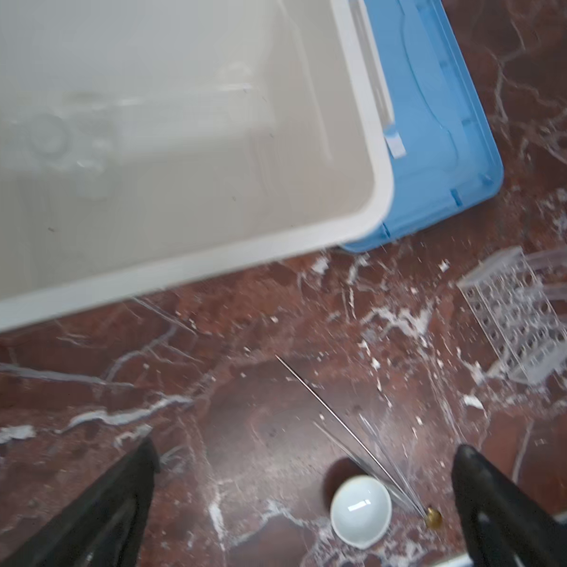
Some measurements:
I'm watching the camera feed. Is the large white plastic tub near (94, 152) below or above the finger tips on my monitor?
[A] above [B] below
A
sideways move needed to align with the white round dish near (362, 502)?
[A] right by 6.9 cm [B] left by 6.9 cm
A
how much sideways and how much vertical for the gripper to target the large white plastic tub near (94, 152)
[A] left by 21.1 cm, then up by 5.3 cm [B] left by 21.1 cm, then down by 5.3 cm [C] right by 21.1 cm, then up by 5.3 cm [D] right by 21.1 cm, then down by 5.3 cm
A
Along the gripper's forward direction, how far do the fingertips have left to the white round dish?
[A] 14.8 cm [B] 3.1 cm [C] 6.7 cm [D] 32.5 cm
A
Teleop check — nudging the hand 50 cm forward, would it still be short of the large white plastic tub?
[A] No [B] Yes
A
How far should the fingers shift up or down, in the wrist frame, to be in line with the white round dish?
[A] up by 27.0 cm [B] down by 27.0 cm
B
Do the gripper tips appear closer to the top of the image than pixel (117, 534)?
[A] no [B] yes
B
